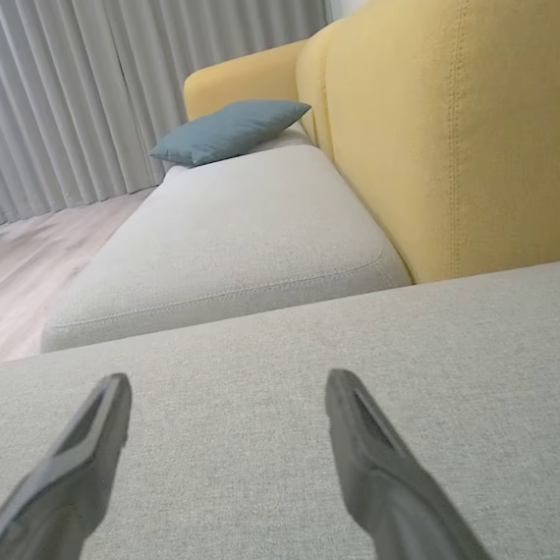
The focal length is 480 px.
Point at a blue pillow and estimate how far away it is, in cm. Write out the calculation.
Pixel: (218, 136)
Edge pixels: (165, 160), (297, 101)
Span in pixels = √((297 - 165)² + (160 - 101)²) = 145 px
Actual span ≈ 52.4 cm
Distance = focal length × actual span / span in pixels = 480 × 52.4 / 145 = 173.5 cm
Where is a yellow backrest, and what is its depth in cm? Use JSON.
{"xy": [524, 109], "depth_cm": 47.7}
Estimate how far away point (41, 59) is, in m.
3.440
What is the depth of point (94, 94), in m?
3.535
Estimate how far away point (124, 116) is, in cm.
359.6
